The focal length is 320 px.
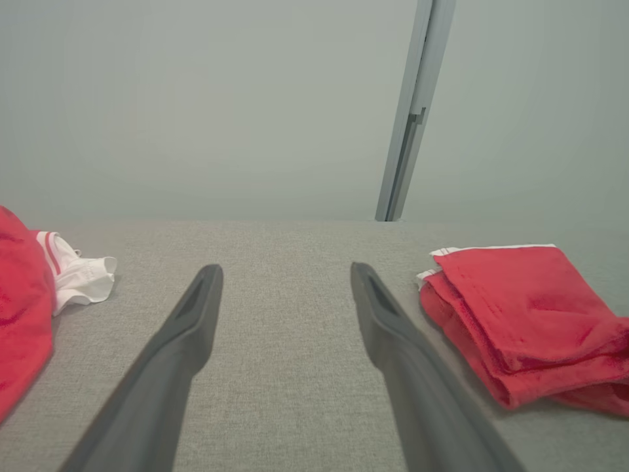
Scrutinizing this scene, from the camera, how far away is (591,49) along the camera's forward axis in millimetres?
702

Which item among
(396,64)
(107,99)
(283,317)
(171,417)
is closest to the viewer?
(171,417)

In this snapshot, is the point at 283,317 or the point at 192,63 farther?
the point at 192,63

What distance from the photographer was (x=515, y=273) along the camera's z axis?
0.883ft

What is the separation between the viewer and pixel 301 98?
648 millimetres

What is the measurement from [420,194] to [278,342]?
65.9cm

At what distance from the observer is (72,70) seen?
545 millimetres

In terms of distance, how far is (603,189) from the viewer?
0.877 metres

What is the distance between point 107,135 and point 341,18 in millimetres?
493

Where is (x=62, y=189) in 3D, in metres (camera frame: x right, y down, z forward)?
(-0.525, -0.098, 0.632)

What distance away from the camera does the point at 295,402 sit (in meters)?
0.202

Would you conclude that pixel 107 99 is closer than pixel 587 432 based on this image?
No

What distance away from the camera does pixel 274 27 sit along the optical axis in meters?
0.585

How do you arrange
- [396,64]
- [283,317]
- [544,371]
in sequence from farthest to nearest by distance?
[396,64] > [283,317] > [544,371]

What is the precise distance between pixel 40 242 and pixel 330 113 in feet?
1.814

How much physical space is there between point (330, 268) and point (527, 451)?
21.1cm

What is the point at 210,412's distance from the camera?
0.189m

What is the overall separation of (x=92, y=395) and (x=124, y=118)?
57.0 cm

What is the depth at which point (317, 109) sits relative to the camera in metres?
0.665

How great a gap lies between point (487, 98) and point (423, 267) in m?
0.550

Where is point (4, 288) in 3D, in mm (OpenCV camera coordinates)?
(-230, 39, 215)

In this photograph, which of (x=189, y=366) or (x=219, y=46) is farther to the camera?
(x=219, y=46)

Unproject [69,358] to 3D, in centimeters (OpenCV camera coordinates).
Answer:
(-17.6, 8.8, 21.2)
